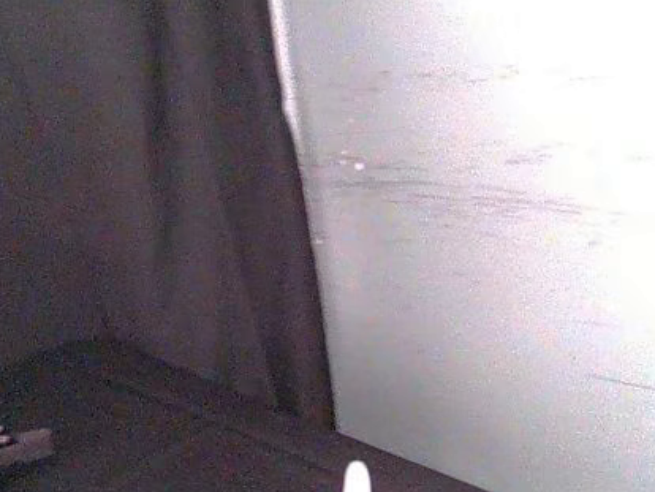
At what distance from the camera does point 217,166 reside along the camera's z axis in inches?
34.57

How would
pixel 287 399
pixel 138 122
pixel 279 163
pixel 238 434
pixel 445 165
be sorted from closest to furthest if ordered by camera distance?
pixel 238 434 < pixel 445 165 < pixel 138 122 < pixel 279 163 < pixel 287 399

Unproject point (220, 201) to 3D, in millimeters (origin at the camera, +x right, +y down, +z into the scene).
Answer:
(-152, -62, 894)

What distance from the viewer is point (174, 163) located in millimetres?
858

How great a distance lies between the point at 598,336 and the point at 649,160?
0.204 meters

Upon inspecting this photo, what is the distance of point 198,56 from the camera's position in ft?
2.720

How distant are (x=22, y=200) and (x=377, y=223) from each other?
45.8cm

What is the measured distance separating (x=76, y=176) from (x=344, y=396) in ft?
1.734

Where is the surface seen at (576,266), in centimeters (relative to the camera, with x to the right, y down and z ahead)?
(27.8, 2.4, 69.8)

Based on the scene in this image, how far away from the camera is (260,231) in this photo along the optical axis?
906 mm

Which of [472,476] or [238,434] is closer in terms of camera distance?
[238,434]

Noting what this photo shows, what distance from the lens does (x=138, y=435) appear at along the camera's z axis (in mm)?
600

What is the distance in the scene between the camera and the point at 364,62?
0.799m

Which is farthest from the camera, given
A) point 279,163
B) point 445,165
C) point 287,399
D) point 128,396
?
point 287,399

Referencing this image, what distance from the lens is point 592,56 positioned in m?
0.626

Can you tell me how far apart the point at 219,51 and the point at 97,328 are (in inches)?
16.43

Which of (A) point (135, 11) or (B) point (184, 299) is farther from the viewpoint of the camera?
(B) point (184, 299)

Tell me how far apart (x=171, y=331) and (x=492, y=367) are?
1.513ft

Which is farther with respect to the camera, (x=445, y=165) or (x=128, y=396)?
(x=445, y=165)

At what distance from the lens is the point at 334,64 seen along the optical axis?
82.9cm

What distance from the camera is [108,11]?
77.2 centimetres

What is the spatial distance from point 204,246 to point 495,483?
0.535 meters

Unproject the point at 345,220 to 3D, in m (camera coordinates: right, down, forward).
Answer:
(0.026, -0.035, 0.899)
